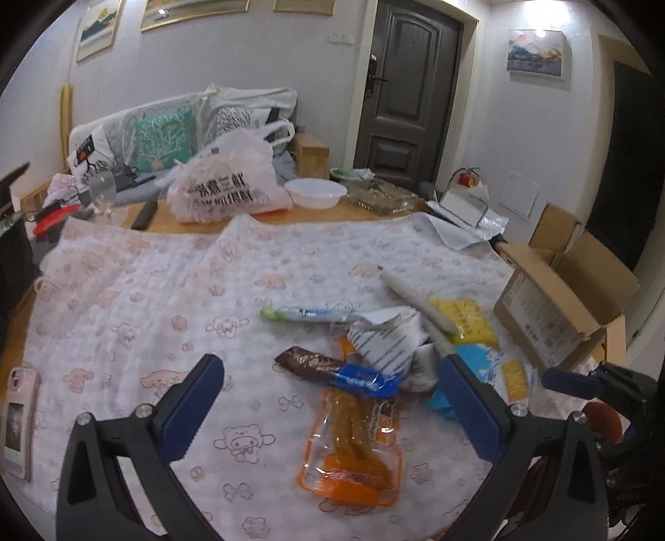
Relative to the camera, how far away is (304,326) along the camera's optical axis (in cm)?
27.4

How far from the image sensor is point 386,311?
0.677 feet

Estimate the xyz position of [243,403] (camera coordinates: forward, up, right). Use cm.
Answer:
(19.2, -10.4, -7.6)

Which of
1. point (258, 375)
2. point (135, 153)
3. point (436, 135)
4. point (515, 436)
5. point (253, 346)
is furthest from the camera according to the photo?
point (436, 135)

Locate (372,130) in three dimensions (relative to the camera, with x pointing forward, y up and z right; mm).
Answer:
(1830, 1253, 338)

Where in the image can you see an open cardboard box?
(557, 300)

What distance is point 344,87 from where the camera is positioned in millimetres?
1396

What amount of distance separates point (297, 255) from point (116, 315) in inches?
10.93

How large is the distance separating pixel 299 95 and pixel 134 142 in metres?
1.145

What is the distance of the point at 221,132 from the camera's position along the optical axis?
1243 mm

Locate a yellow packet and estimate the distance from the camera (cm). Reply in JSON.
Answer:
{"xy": [466, 321], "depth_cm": 28.5}

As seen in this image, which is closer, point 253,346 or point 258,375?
point 258,375

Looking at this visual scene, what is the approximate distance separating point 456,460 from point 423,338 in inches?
4.71

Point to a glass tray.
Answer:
(382,196)

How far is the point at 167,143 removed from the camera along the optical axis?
1113 mm

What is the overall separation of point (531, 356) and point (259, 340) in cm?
34.4

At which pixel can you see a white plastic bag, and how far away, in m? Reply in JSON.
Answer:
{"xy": [229, 183], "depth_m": 0.389}

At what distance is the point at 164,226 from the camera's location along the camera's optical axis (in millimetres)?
427

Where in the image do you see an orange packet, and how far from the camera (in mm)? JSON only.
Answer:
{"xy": [353, 441], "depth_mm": 161}

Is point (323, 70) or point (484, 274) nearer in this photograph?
point (484, 274)

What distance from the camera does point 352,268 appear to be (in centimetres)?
37.8

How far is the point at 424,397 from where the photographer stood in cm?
21.6

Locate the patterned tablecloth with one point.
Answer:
[166,291]
